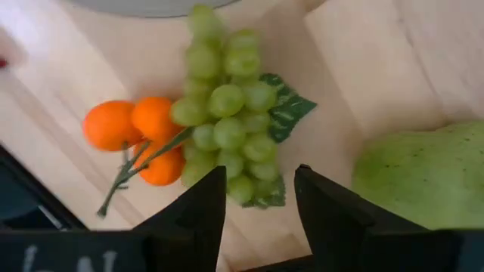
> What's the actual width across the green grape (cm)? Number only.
1.9
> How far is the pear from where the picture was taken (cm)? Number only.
13.4
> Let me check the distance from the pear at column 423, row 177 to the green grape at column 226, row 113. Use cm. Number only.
11.5
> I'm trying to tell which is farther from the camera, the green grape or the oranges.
oranges
